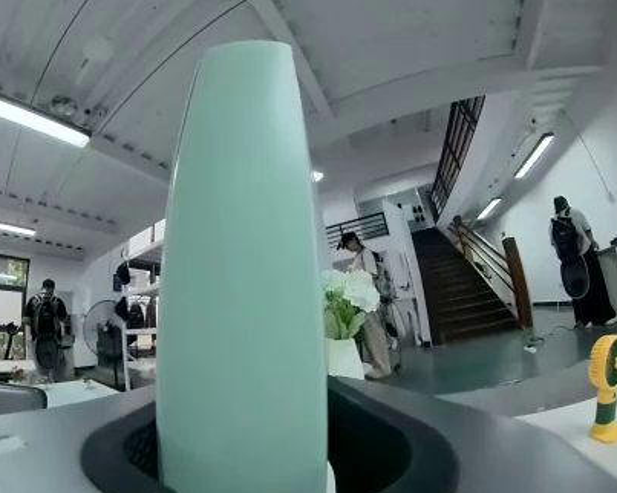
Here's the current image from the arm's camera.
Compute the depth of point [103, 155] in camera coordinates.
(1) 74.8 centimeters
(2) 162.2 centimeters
(2)
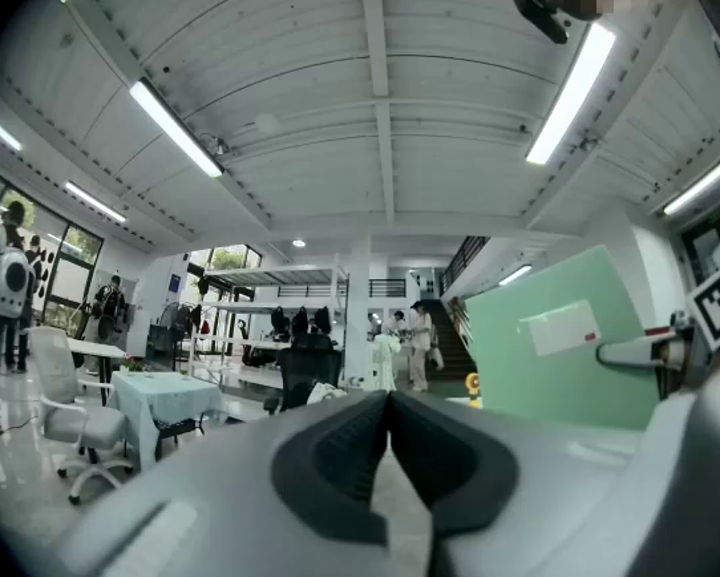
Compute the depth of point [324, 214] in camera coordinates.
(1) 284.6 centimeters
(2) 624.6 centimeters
(1)
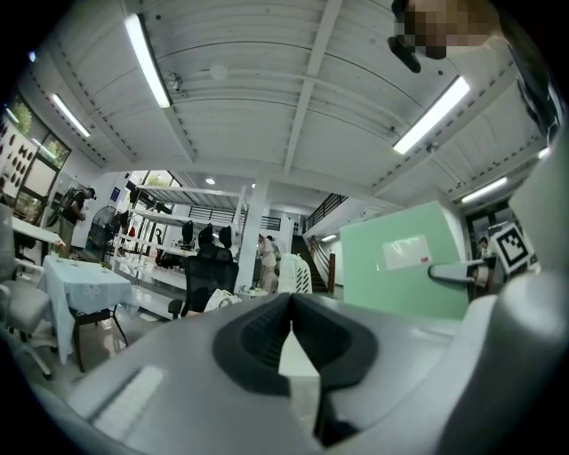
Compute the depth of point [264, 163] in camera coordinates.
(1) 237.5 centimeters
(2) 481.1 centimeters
(1)
